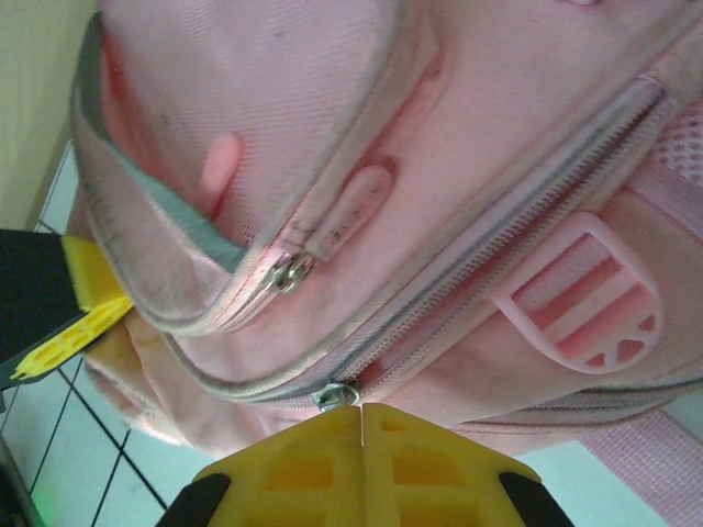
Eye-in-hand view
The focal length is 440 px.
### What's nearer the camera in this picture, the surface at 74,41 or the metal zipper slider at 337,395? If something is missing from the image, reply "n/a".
The metal zipper slider at 337,395.

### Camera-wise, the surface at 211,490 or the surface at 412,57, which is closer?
The surface at 211,490.

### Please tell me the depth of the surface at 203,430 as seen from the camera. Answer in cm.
17.7 cm.

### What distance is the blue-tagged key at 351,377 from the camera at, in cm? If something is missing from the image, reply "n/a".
n/a

